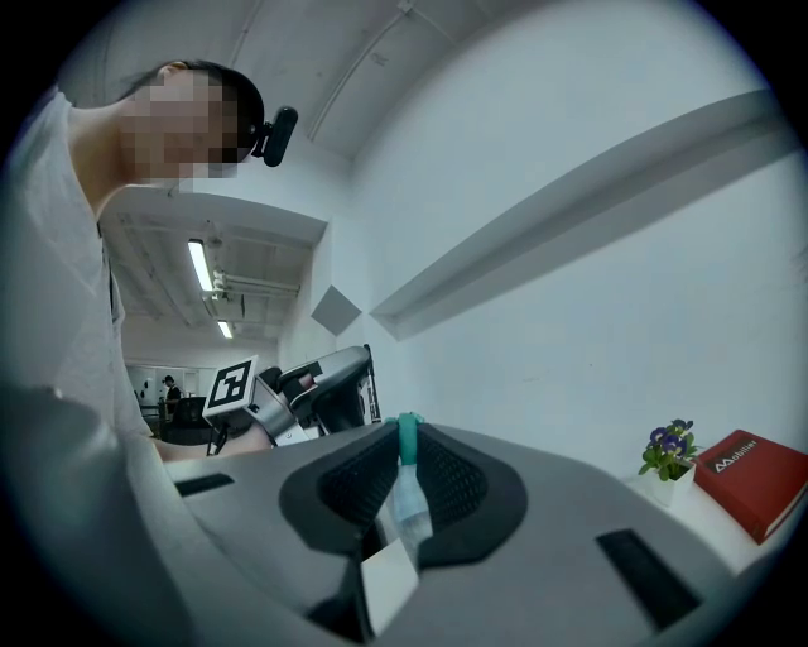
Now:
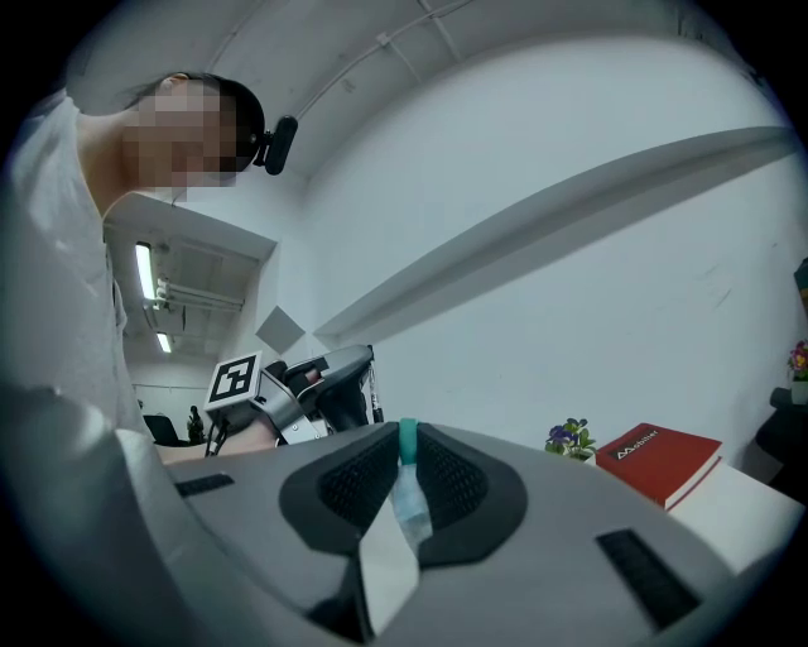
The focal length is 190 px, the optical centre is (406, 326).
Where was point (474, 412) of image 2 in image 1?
[554, 407]
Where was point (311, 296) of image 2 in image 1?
[366, 274]
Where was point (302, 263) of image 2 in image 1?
[355, 241]
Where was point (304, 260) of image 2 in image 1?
[357, 239]
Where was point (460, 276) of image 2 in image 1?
[540, 242]
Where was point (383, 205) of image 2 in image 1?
[440, 168]
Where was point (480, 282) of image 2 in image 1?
[565, 249]
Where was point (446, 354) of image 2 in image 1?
[524, 336]
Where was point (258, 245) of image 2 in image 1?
[308, 227]
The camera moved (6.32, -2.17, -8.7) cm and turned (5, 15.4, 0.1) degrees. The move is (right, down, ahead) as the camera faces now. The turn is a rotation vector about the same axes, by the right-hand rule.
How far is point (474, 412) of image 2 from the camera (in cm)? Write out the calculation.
Same point in image 1: (554, 407)
Lens distortion: too large to triangulate
Estimated depth ≈ 60.6 cm
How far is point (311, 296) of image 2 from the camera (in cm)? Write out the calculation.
Same point in image 1: (366, 274)
Lens distortion: small
With the camera's turn undone = (366, 274) rotated by (-5, -15.4, -0.1) degrees = (309, 287)
Parallax in y = 287 − 296 = -9 px, too small to triangulate
Estimated depth ≈ 100.8 cm
